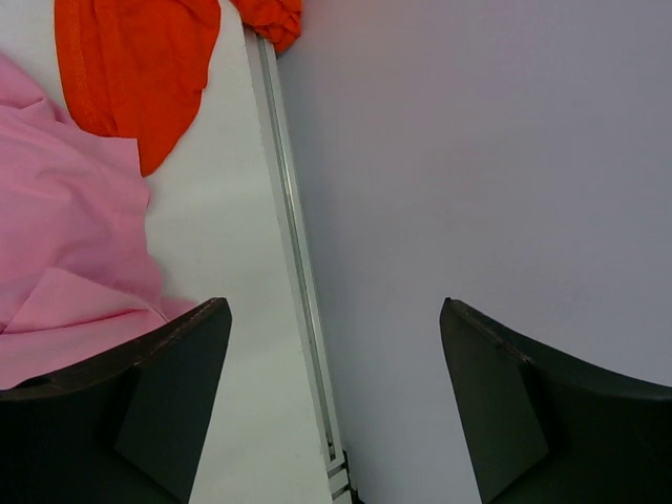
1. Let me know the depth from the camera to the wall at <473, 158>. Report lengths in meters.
0.309 m
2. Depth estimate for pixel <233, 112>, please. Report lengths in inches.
15.5 in
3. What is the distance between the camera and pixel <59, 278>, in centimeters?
27.3 cm
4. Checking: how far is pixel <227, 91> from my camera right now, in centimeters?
39.0 cm
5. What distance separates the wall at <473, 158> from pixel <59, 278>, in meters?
0.303 m
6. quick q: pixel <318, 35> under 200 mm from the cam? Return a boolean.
false
